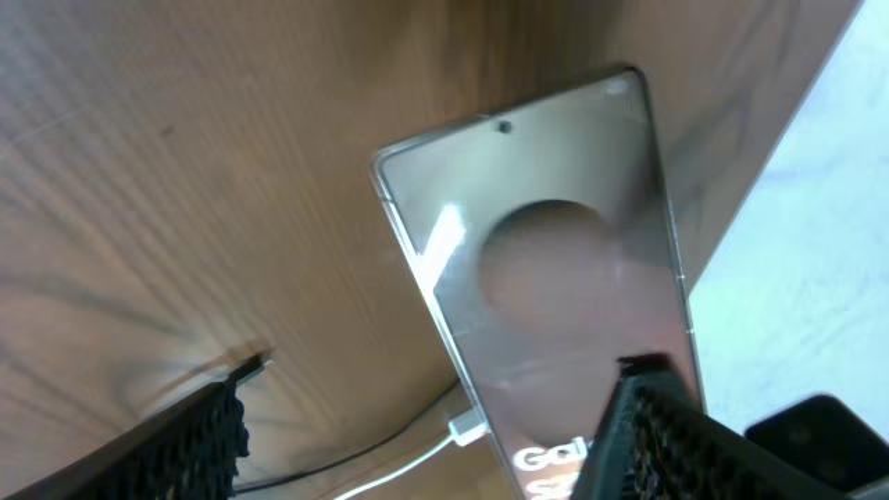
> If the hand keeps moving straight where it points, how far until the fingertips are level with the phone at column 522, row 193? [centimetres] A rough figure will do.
5 centimeters
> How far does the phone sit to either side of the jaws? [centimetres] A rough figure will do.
2 centimeters right
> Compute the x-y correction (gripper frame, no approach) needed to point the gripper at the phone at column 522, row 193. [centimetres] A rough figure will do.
2 centimeters right / 3 centimeters up
